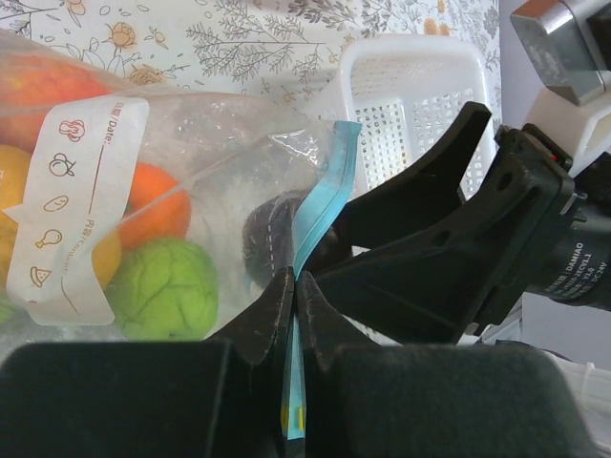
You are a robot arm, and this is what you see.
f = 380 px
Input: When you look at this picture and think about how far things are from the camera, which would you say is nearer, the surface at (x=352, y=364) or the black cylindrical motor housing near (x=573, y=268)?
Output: surface at (x=352, y=364)
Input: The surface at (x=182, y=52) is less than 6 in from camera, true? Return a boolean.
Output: False
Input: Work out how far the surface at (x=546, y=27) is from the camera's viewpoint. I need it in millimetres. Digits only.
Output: 135
